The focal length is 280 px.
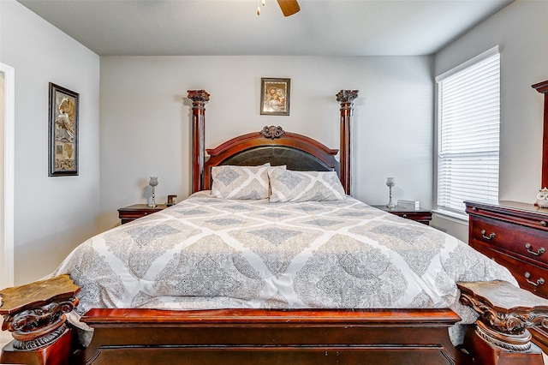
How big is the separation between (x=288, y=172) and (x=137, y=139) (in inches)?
80.6

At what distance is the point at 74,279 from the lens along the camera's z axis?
128 cm

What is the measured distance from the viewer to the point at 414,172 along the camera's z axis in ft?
11.9

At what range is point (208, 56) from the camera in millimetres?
3564

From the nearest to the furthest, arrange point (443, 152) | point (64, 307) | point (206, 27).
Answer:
point (64, 307) < point (206, 27) < point (443, 152)

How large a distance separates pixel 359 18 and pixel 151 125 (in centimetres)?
268

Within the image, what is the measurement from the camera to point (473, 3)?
95.7 inches

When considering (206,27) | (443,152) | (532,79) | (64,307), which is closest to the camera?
(64,307)

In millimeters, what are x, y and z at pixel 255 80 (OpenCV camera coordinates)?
(-235, -1305, 3582)

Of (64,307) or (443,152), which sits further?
(443,152)

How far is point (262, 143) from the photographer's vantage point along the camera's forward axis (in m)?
3.47

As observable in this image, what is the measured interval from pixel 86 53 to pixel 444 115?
436 cm

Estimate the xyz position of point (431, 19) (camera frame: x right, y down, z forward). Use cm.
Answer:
(150, -155, 267)

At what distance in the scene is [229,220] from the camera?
1.76 metres

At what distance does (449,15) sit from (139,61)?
11.5 feet

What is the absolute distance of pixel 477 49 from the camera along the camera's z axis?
9.30 feet

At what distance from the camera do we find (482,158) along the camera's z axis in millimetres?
2822

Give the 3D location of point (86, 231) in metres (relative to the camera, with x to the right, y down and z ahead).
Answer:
(-2.28, 0.60, 3.41)

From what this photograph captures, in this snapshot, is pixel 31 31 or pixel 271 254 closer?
pixel 271 254

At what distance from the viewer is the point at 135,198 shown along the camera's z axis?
3611mm

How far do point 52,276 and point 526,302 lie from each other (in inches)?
79.9

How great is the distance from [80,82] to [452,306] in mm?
4020

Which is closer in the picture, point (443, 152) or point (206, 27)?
point (206, 27)
